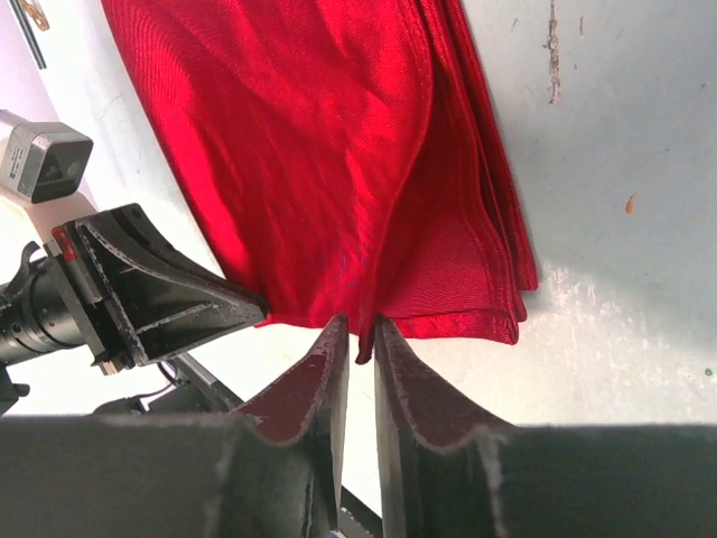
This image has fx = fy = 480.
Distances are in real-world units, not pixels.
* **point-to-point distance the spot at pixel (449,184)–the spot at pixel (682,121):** 0.06 metres
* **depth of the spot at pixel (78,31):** 0.43 metres
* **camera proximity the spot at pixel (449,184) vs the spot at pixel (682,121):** The spot at pixel (682,121)
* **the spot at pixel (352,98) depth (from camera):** 0.17 metres
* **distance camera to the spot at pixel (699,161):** 0.10 metres
